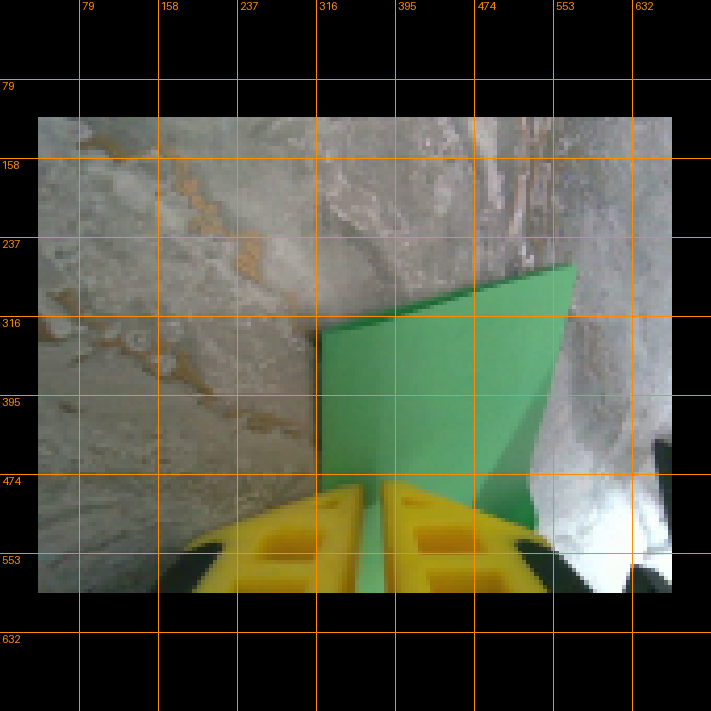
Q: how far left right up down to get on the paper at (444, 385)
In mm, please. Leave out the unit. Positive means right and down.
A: +20, -21
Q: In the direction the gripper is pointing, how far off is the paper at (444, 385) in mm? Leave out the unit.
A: 20
